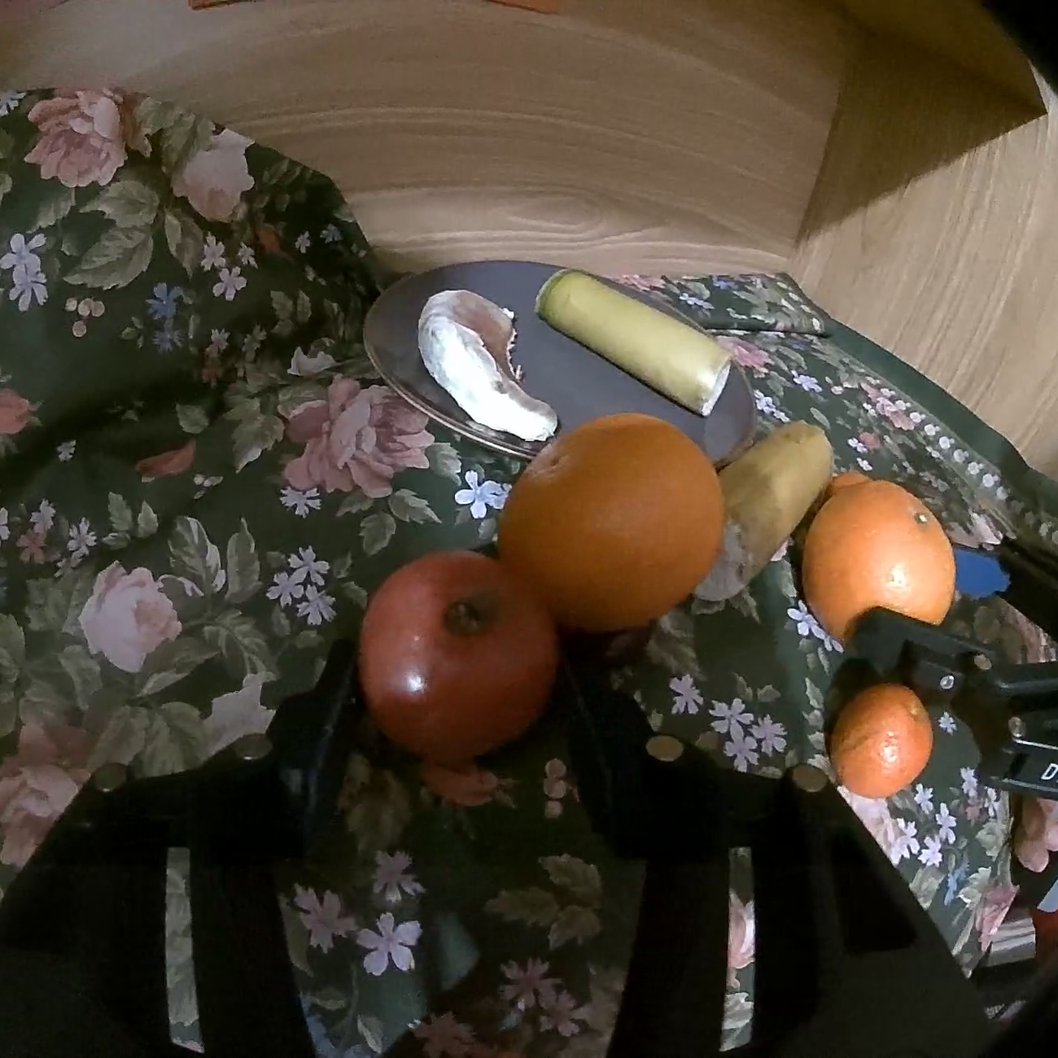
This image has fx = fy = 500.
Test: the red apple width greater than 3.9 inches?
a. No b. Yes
a
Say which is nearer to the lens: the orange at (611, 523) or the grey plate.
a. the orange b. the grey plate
a
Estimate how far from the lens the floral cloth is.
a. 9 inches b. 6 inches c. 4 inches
b
